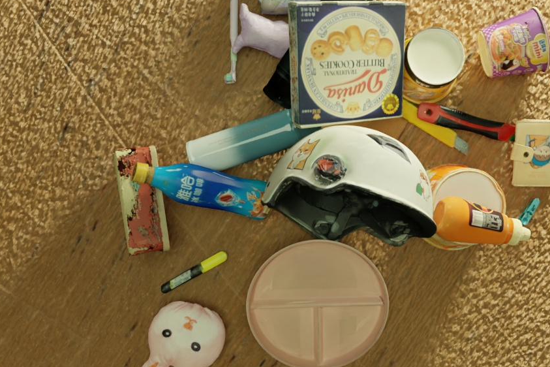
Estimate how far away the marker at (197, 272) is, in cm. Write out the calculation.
Edges: (160, 290), (226, 254)
Physical span across the view ≈ 12.6 cm
Span in the image = √((226 − 160)² + (290 − 254)²) = 75 px
Focal length ≈ 600 px
Distance from the camera = focal length × physical span / span in the image = 600 × 12.6 / 75 = 100.8 cm
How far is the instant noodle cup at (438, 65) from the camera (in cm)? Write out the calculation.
Edges: (434, 27), (434, 102)
Physical span across the view ≈ 12.5 cm
Span in the image = 102 − 27 = 75 px
Distance from the camera = focal length × physical span / span in the image = 600 × 12.5 / 75 = 100.0 cm
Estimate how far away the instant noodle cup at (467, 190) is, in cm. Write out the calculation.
Edges: (456, 164), (456, 250)
Physical span across the view ≈ 14.2 cm
Span in the image = 250 − 164 = 86 px
Distance from the camera = focal length × physical span / span in the image = 600 × 14.2 / 86 = 99.1 cm
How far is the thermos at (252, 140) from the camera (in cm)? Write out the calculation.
Edges: (201, 165), (318, 128)
Physical span across the view ≈ 20.0 cm
Span in the image = √((318 − 201)² + (165 − 128)²) = 123 px
Distance from the camera = focal length × physical span / span in the image = 600 × 20.0 / 123 = 97.6 cm
